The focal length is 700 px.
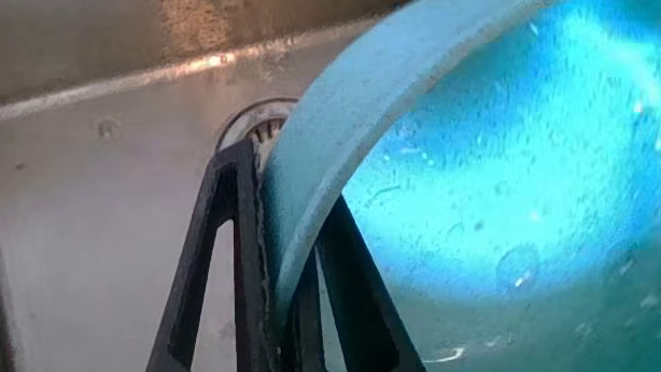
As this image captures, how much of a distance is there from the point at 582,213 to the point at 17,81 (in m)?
0.436

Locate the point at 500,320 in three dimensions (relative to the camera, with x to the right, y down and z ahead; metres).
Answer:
(0.040, 0.033, 0.182)

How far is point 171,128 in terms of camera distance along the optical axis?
21.30 inches

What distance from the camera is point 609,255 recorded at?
0.182 m

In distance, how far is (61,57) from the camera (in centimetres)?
48.9

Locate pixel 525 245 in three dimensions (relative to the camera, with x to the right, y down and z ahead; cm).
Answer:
(4.6, 1.5, 18.0)

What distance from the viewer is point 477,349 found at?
18.0 cm

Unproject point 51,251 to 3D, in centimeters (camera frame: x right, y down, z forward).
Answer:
(-20.4, 4.8, 48.8)

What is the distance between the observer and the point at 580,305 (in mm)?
183

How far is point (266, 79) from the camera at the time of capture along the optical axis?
57.4 cm

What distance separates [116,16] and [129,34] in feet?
0.080

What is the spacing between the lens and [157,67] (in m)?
0.548

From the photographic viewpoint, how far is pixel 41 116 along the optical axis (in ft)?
1.704

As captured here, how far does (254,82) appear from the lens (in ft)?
1.874
